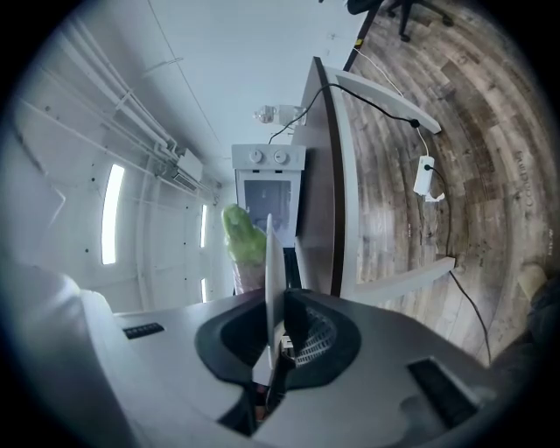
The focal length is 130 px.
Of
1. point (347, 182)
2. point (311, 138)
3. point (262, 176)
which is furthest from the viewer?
point (262, 176)

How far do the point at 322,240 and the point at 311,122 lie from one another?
1.154 ft

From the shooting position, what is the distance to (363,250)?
1135 mm

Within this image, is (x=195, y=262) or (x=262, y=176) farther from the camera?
(x=195, y=262)

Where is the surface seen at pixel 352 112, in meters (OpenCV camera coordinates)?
(0.806, -1.247, 1.149)

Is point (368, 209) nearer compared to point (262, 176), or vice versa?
point (262, 176)

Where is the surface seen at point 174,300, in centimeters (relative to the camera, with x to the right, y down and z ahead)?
(-285.4, 211.4, 263.5)

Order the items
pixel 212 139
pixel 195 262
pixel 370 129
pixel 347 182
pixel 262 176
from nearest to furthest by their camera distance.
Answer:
pixel 347 182
pixel 262 176
pixel 370 129
pixel 212 139
pixel 195 262

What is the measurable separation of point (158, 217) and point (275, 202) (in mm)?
3255

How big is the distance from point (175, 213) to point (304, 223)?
146.63 inches

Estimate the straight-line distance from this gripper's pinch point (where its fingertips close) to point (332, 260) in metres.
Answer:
0.182

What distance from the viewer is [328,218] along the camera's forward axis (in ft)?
0.889

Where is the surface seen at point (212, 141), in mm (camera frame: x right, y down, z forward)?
(-1501, -1733, 2411)

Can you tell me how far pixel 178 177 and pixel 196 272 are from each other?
118.09 inches

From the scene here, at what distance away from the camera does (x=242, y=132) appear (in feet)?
7.284

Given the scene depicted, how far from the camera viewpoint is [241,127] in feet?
6.814

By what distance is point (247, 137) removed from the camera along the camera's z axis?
7.809 feet

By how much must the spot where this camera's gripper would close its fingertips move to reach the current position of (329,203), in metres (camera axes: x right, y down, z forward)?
(0.107, -0.091, 0.160)

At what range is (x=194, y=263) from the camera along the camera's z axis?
3.649 m

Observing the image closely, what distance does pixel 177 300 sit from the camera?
2732mm

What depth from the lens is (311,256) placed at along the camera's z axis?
0.388 metres

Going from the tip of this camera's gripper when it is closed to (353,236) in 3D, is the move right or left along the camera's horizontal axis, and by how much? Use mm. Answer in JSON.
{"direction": "right", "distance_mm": 158}

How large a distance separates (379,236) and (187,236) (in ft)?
14.211

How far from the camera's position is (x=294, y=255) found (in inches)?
21.23

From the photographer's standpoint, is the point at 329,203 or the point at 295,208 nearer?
the point at 329,203

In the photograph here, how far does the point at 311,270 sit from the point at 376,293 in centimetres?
19.5

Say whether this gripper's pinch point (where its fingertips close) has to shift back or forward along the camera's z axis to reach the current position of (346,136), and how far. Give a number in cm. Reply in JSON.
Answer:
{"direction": "forward", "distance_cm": 14.5}
